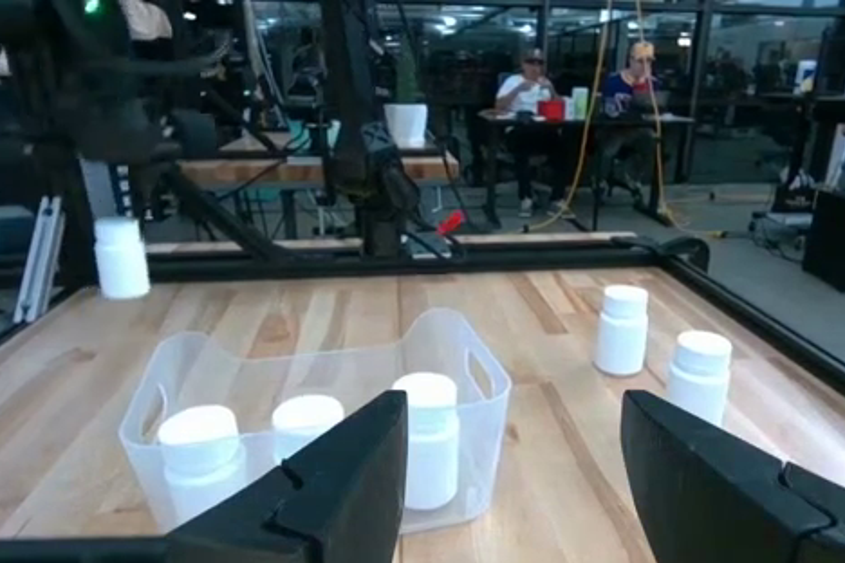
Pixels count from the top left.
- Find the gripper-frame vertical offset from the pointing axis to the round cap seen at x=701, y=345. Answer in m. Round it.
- down: 0.10 m
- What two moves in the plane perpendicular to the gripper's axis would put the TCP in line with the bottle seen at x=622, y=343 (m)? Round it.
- right: 0.12 m; down: 0.13 m
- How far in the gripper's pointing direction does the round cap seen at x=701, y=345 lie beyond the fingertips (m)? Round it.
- 0.27 m
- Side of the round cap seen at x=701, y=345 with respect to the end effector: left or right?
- right
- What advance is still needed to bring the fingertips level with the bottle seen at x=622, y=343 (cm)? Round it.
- 37 cm
